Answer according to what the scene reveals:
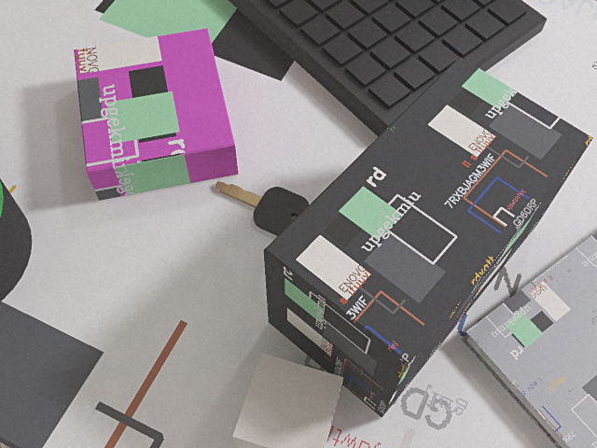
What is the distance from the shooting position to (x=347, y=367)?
284 millimetres

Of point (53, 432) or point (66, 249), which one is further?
point (66, 249)

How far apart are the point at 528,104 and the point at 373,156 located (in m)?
0.073

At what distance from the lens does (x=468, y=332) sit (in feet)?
1.014

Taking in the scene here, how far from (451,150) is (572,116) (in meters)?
0.142

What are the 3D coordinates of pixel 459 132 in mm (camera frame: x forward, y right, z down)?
(284, 66, -38)

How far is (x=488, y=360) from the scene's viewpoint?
12.20 inches

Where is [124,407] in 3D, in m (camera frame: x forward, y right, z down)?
(0.301, -0.076, 0.080)

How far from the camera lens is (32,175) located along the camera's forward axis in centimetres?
36.0

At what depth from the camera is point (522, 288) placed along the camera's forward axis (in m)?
0.320

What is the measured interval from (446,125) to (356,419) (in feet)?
0.433

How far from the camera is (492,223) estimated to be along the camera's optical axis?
26.2 centimetres

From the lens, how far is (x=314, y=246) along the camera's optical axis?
0.256 meters

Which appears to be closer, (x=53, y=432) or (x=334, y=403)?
(x=334, y=403)

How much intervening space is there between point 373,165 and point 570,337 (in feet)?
0.404

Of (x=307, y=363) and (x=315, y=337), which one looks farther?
(x=307, y=363)

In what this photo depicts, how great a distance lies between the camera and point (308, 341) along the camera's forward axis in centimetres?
29.7

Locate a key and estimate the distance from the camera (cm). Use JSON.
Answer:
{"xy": [269, 205], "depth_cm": 34.9}
